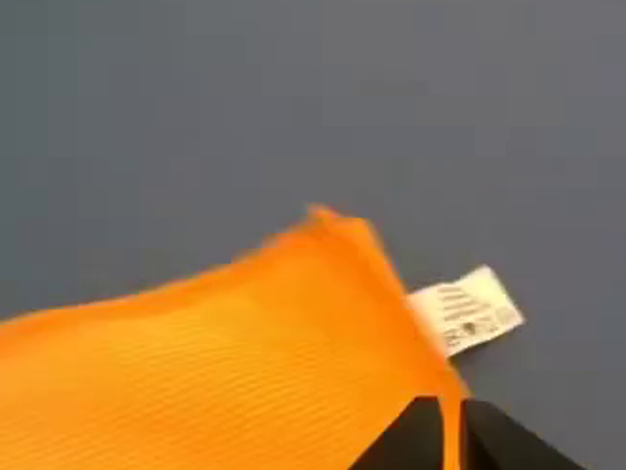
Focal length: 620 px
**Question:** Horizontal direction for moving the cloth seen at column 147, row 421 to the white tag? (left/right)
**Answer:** right

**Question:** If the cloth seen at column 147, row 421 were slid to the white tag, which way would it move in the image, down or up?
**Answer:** up

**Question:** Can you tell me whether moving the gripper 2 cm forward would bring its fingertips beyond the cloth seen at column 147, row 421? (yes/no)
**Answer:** no

